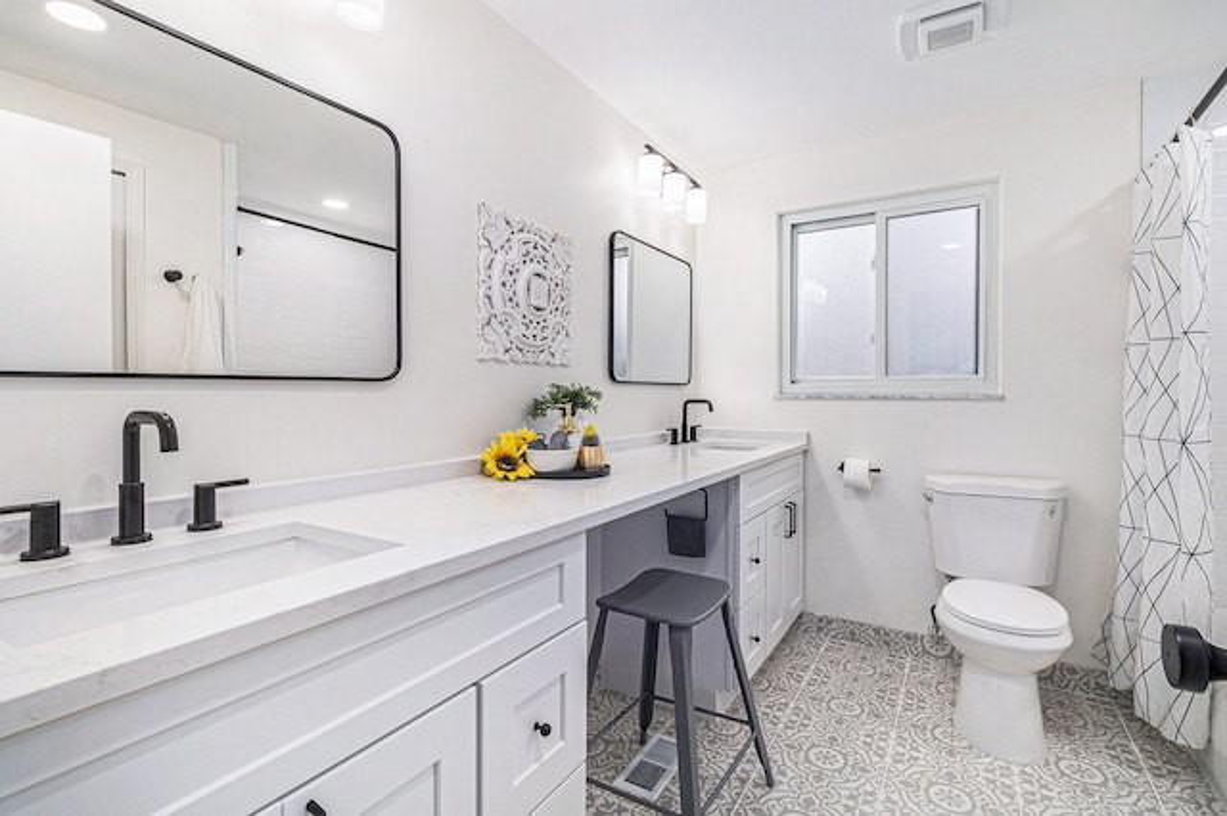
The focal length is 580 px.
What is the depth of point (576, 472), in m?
1.702
